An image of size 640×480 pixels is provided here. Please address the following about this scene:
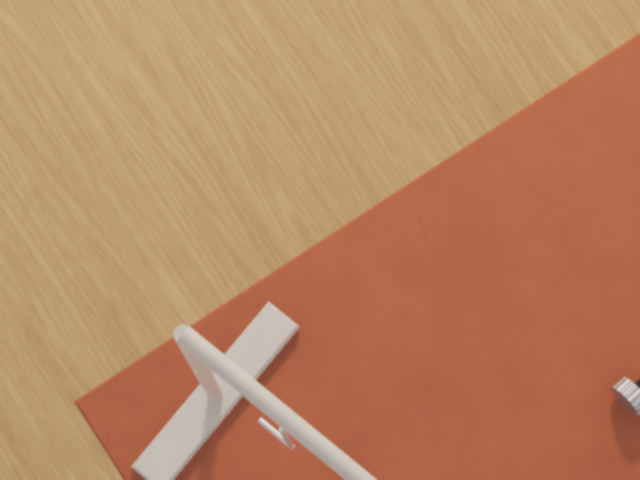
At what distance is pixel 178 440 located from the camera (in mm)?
1239

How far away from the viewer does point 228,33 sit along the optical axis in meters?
1.967

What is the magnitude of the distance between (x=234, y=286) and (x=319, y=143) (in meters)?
0.195

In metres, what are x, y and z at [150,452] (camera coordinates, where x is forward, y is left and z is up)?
(1.237, 0.125, -0.157)

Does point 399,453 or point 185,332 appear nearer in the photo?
point 185,332

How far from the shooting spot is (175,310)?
6.238 ft

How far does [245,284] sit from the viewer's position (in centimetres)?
190.8

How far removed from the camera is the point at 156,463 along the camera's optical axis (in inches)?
48.65

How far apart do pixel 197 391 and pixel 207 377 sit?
6.00 inches

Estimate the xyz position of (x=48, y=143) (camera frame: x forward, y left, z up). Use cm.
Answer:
(194.0, 31.5, 11.2)

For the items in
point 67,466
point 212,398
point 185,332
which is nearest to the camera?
point 185,332

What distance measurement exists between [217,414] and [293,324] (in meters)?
0.088

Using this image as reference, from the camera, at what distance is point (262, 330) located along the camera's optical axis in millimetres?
1256

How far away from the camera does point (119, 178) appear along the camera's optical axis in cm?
193.2

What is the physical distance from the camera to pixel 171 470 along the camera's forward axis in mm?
1235

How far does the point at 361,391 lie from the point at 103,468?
680 millimetres

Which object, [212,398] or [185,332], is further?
[212,398]

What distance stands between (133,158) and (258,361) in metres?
0.730

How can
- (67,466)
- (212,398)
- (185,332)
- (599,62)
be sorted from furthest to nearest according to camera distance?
(67,466) > (599,62) > (212,398) > (185,332)

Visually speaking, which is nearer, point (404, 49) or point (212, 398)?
point (212, 398)

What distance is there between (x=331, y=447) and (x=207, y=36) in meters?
1.115

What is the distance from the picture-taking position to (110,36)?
196.6 cm

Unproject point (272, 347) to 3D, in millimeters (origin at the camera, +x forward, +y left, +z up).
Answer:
(1253, 36, -81)
